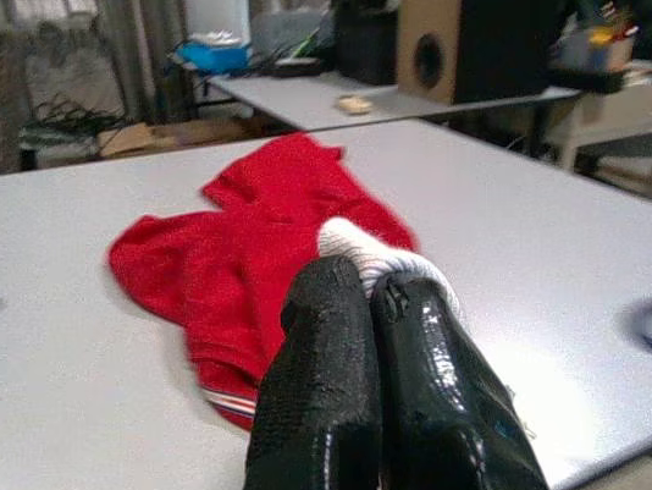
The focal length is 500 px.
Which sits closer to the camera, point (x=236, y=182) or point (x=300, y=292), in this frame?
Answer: point (x=300, y=292)
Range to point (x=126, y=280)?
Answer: 44.1 centimetres
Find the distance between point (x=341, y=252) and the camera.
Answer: 9.9 centimetres
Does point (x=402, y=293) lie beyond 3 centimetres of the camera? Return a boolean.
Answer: true
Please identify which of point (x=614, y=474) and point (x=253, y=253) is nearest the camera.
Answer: point (x=614, y=474)
